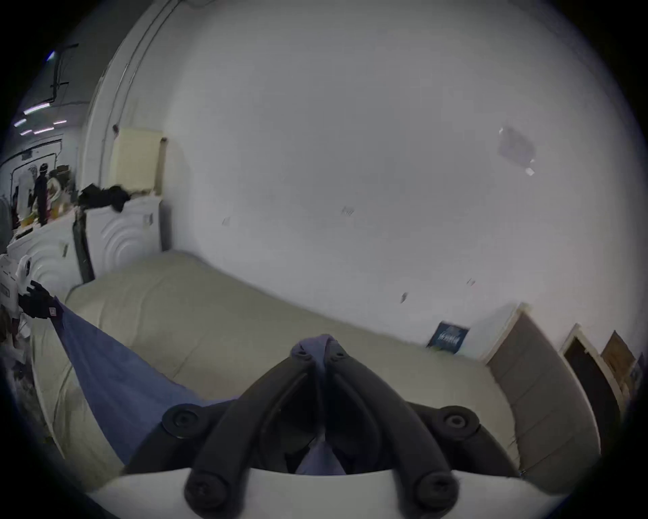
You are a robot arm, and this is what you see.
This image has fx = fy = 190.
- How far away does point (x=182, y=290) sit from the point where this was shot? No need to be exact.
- 73cm
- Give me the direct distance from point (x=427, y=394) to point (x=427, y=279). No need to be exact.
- 45cm
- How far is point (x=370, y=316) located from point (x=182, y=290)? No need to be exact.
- 89cm
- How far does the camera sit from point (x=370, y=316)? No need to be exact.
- 84cm
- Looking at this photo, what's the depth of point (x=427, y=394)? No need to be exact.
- 49cm
